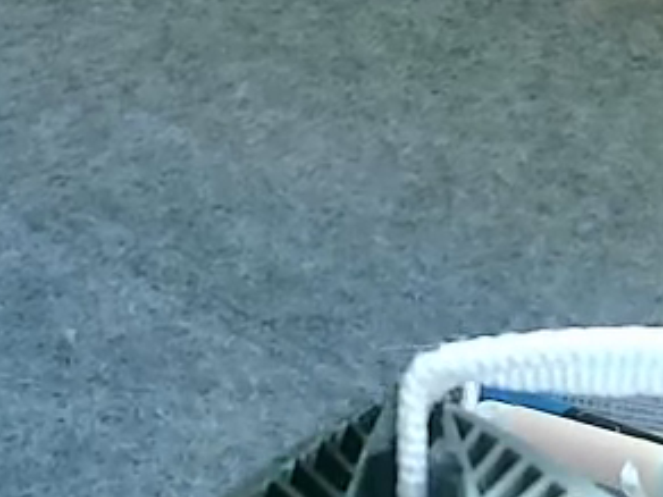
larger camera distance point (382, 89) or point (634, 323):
Point (382, 89).
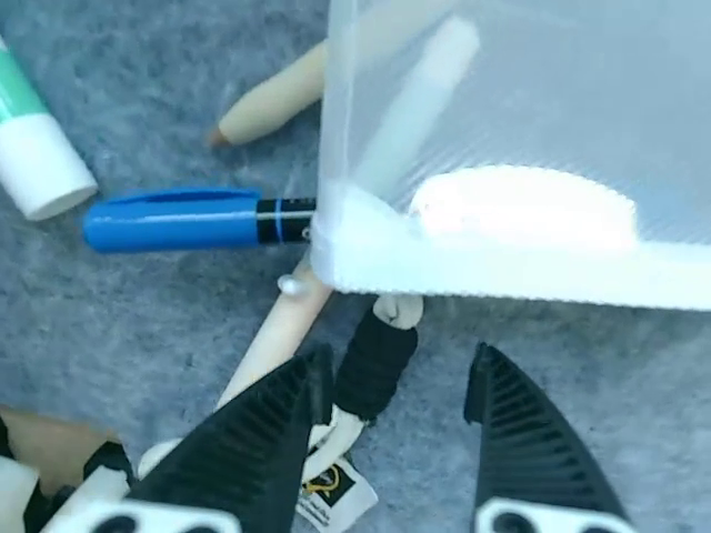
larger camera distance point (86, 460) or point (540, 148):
Point (86, 460).
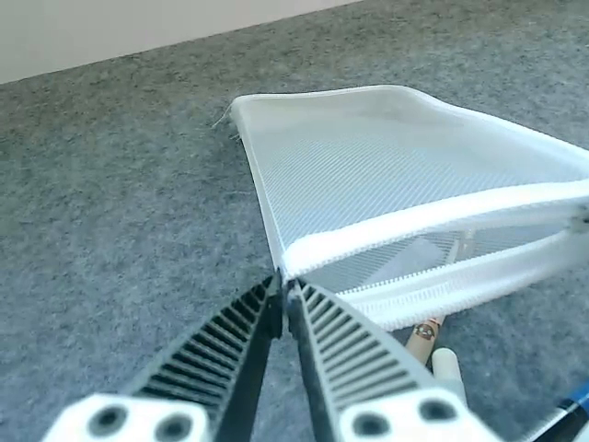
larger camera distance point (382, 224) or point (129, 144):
Point (129, 144).
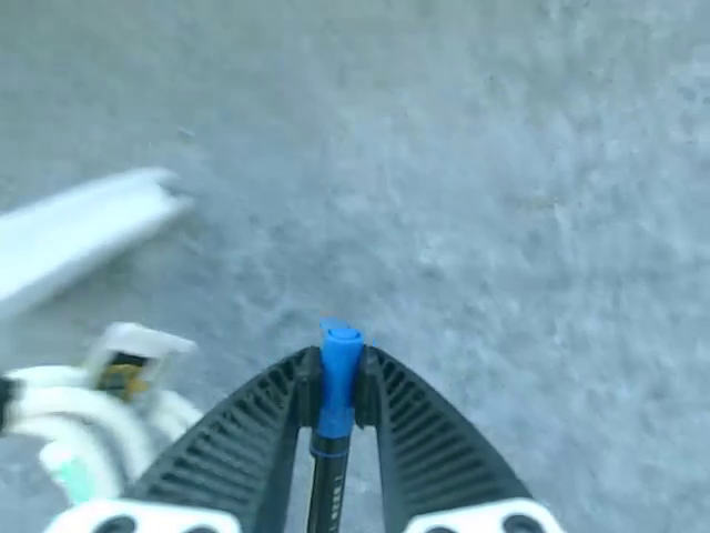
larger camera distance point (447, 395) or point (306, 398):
Point (447, 395).
